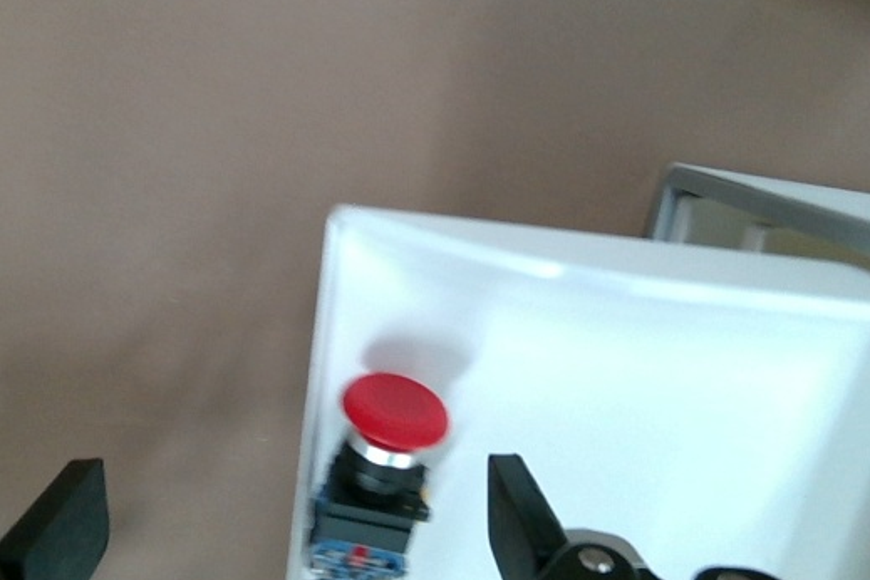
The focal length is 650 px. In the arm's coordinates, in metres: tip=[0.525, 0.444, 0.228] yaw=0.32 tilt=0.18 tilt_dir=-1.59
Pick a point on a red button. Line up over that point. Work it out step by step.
Red button: pixel (393, 409)
Where the gripper would land: (317, 350)
Gap right in the image ≈ 0.026 m
Gap up in the image ≈ -0.013 m
Image right, in the arm's axes = (cos(yaw), sin(yaw)) = (cos(0.32), sin(0.32)) = (0.949, 0.315)
Image up, in the arm's axes = (-sin(yaw), cos(yaw)) = (-0.315, 0.949)
Move = gap right · image right + gap up · image up = 0.026 · (0.949, 0.315) + (-0.013) · (-0.315, 0.949) = (0.029, -0.004) m
Goal = tip + move = (0.525, 0.444) + (0.029, -0.004) = (0.554, 0.440) m
Length of the move = √(0.029² + (-0.004)²) = 0.029 m
Lined up to begin with (within 0.02 m)? 0.029 ≥ 0.02, so no
